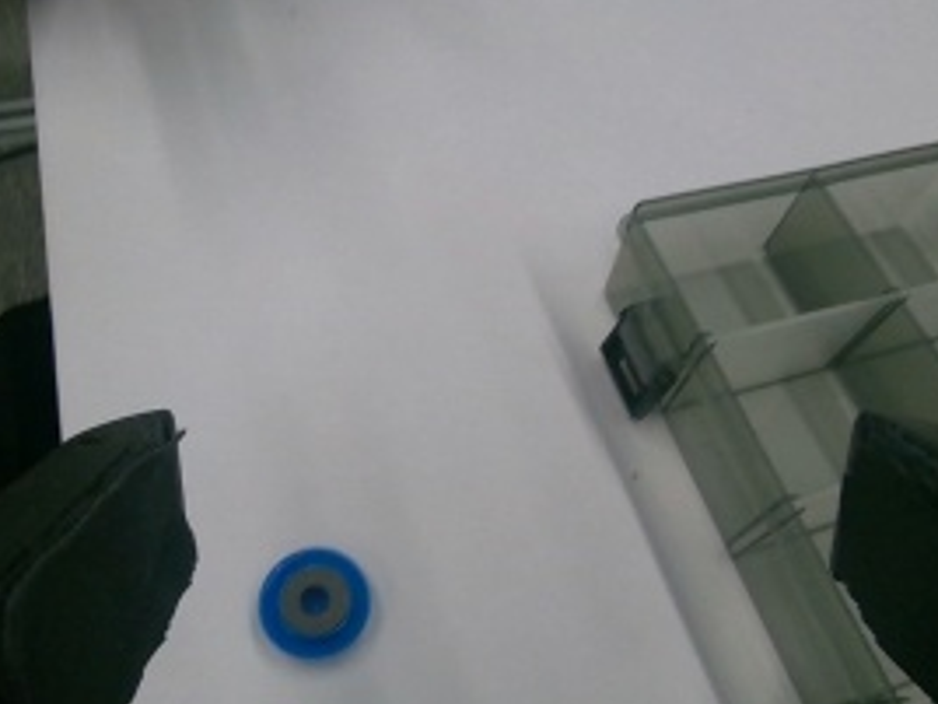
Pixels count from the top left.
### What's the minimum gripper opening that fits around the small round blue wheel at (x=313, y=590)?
The small round blue wheel at (x=313, y=590): about 28 mm.

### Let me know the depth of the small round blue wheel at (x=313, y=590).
I'd estimate 201 mm.

